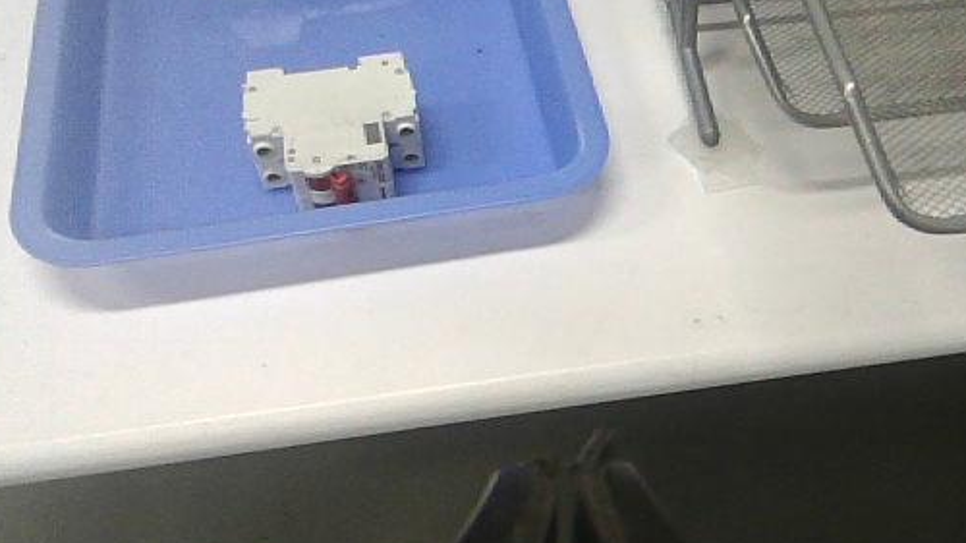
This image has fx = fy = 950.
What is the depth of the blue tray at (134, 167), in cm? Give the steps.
Actual size ~ 26.2 cm
Edges: (29, 76), (590, 76)
Apparent size = 590 - 29 = 561 px
Distance from the camera = focal length * actual size / apparent size = 950 * 26.2 / 561 = 44.4 cm
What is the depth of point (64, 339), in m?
0.404
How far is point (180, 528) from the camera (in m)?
1.110
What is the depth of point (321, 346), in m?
0.403
